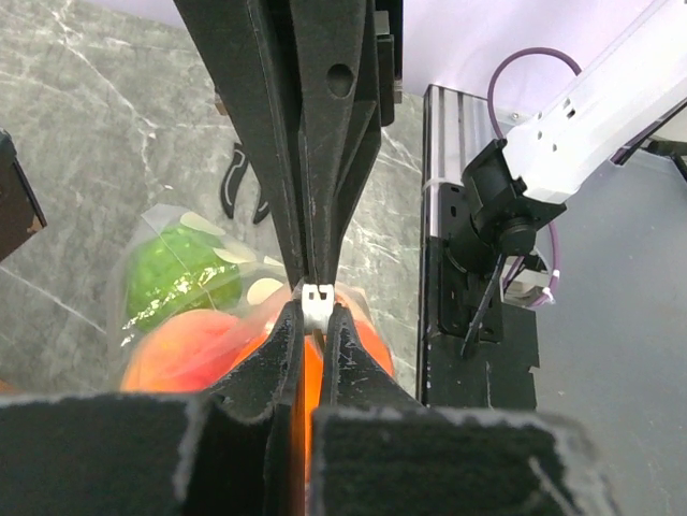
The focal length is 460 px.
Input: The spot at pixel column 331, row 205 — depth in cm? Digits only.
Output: 15.2
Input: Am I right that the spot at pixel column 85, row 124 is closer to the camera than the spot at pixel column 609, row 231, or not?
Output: yes
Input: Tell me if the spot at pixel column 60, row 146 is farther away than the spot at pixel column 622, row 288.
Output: no
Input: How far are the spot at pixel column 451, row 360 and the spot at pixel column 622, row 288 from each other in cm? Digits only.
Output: 26.7
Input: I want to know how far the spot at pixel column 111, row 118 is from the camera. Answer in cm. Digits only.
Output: 51.0
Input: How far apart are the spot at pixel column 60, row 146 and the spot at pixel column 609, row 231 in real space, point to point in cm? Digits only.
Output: 66.5
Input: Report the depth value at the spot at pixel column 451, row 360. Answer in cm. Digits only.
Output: 45.7
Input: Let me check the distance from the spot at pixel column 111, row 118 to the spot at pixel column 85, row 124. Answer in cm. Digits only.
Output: 2.7
